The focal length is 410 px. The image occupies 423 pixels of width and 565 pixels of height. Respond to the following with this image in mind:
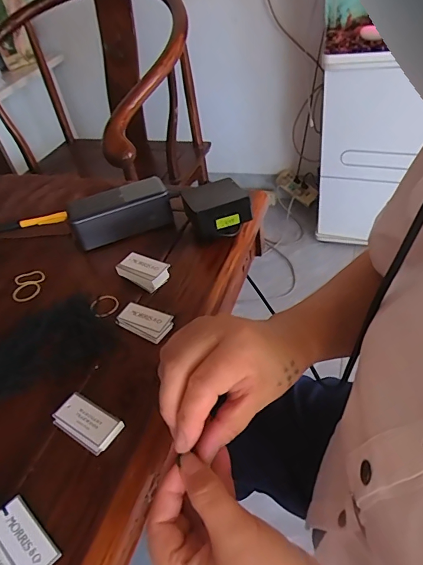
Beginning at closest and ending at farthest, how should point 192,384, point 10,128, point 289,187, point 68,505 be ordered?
point 192,384 < point 68,505 < point 10,128 < point 289,187

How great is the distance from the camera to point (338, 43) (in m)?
1.170

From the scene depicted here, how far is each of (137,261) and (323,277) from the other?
1176mm

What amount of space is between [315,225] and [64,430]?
4.945 ft

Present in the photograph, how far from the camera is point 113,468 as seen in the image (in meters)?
0.326

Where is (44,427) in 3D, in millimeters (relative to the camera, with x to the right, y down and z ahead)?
(-145, 126, 359)

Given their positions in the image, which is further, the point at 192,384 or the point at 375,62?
the point at 375,62

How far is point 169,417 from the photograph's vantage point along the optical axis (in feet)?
0.831

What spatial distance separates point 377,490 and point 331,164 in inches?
52.63

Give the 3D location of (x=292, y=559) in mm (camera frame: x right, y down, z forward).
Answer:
(41, 141, 210)

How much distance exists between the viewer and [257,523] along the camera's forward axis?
218mm

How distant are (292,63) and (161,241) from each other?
1.196 metres

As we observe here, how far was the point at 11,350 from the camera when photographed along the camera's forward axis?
16.78 inches

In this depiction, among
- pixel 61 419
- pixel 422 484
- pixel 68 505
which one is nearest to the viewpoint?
pixel 422 484

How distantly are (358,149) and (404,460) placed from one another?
1281 millimetres

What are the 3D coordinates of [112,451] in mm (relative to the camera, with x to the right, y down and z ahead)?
(-80, 137, 335)

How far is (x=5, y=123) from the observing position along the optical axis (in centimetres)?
134.5

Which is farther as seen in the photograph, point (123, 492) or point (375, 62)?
point (375, 62)

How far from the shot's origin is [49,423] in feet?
1.182

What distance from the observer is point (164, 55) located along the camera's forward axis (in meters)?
0.942

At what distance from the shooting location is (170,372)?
0.252m

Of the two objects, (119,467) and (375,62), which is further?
(375,62)

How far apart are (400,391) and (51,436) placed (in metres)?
0.281
